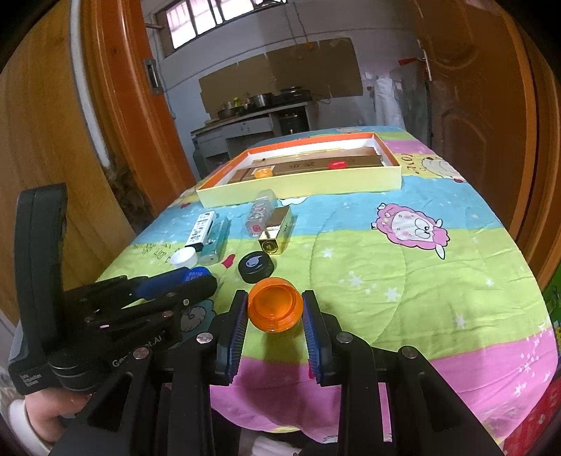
Operator: Which is further off, the surface at [195, 198] or the orange cap seen at [275, 309]?
Robot: That's the surface at [195, 198].
Operator: Which is further off, the surface at [155, 83] or the surface at [266, 104]?
Robot: That's the surface at [266, 104].
Operator: Which is further off, the surface at [262, 344] or the surface at [327, 104]?
Robot: That's the surface at [327, 104].
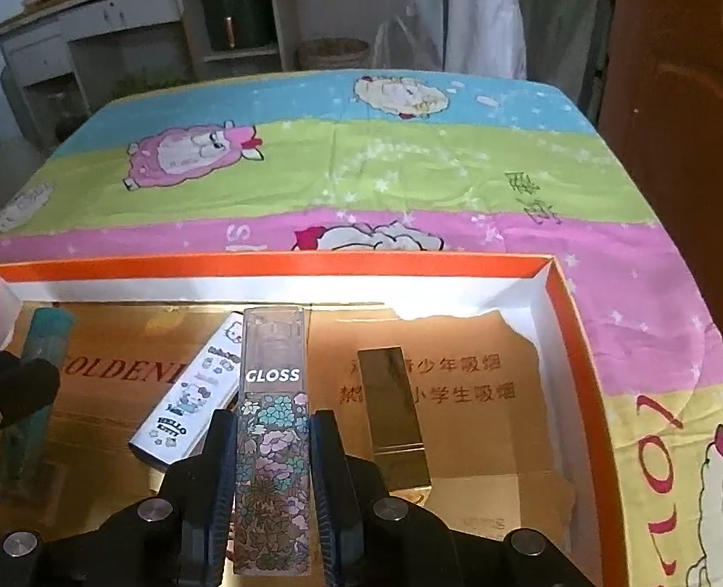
Operator: Which is further off, the orange-rimmed tray seen at [270, 266] or the floral GLOSS tube seen at [272, 449]?
Robot: That's the orange-rimmed tray.
Operator: Which is further off, the surface at [30, 127] or the surface at [22, 382]?
Robot: That's the surface at [30, 127].
Operator: Which is further off, the surface at [240, 246] or the surface at [260, 471]?
Robot: That's the surface at [240, 246].
